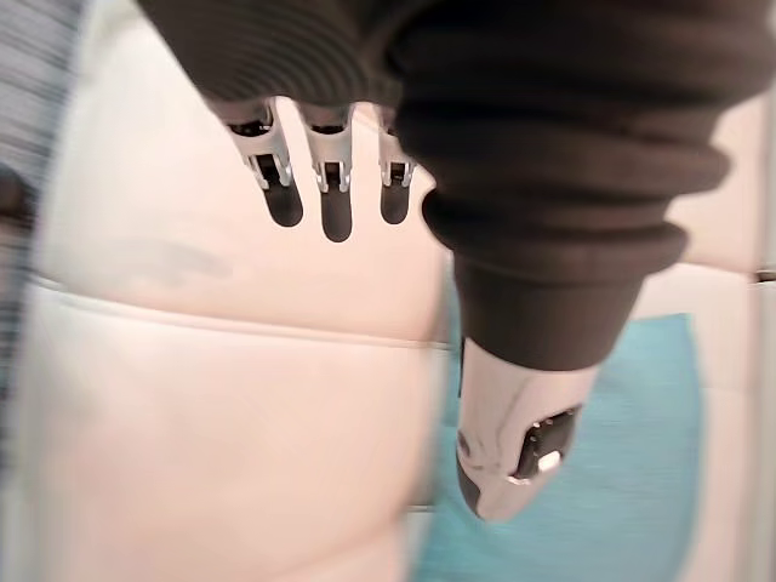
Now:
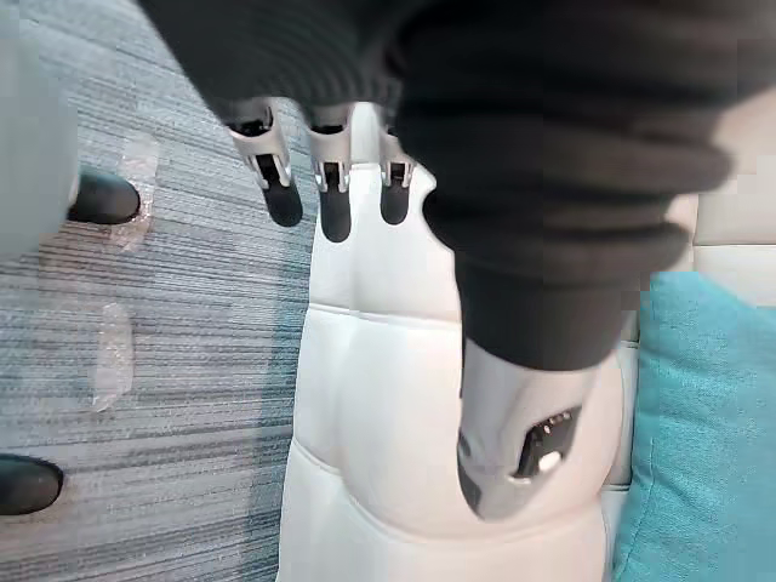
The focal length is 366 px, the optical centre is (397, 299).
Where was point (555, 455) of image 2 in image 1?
on the gripper
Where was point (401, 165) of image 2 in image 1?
on the gripper
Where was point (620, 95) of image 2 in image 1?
on the gripper
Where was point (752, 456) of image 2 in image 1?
hidden
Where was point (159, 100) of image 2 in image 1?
out of view
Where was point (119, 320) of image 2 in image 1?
out of view
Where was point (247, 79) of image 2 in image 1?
on the gripper
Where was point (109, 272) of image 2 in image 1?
out of view
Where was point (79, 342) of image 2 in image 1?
out of view
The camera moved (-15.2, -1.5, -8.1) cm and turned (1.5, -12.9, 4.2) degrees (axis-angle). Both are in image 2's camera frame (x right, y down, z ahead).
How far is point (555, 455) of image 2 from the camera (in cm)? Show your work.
Same point in image 1: it moves with the camera, so can't triangulate
Depth ≈ 7.5 cm
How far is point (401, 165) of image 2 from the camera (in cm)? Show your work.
Same point in image 1: it moves with the camera, so can't triangulate
Depth ≈ 15.0 cm
